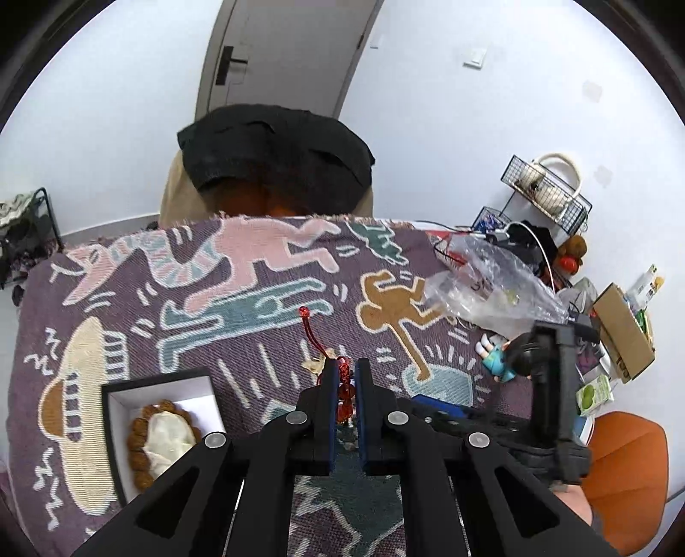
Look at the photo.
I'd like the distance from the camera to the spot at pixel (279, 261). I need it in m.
0.377
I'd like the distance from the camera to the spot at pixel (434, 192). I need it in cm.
98.9
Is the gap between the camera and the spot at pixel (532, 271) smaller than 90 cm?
Yes
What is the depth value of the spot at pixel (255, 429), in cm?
21.3
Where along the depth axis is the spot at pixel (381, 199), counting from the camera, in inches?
49.9
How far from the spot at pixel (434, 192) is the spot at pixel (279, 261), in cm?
86.0
